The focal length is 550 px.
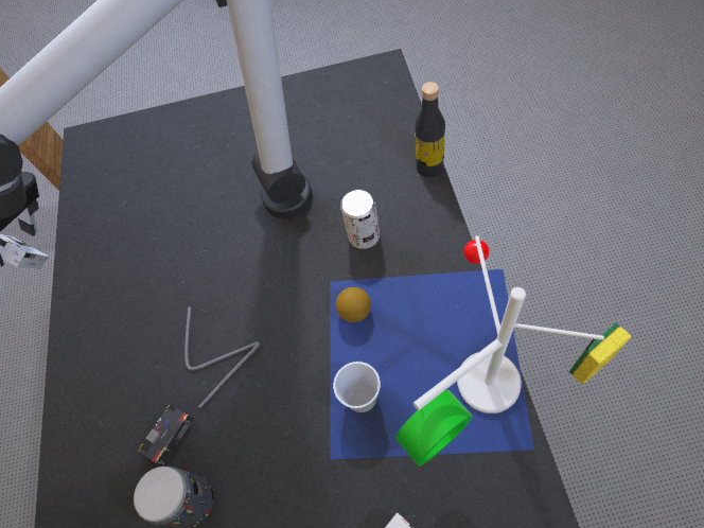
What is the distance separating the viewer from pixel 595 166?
199.9cm

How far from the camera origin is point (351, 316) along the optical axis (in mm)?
1005

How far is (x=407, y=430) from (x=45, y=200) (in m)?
2.05

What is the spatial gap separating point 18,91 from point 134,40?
0.16 m

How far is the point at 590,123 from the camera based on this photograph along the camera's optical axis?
2096mm

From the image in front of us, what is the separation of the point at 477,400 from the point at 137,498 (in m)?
0.56

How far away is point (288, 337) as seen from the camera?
3.456 ft

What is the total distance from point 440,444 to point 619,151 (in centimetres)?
164.4

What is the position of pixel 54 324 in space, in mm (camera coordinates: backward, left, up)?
(-1132, 605, -125)

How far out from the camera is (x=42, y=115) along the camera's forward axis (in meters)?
0.74

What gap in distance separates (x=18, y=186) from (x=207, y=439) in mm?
513

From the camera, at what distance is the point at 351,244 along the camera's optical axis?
113.0cm

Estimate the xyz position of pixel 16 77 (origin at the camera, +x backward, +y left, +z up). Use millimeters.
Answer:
(-715, 431, 239)

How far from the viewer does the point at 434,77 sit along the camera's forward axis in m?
2.31

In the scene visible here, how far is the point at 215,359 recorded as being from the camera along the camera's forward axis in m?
1.04

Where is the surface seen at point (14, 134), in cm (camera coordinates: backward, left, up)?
(-73.3, 44.5, 17.1)

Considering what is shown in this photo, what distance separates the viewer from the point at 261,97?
922 millimetres

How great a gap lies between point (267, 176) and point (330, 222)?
167 mm
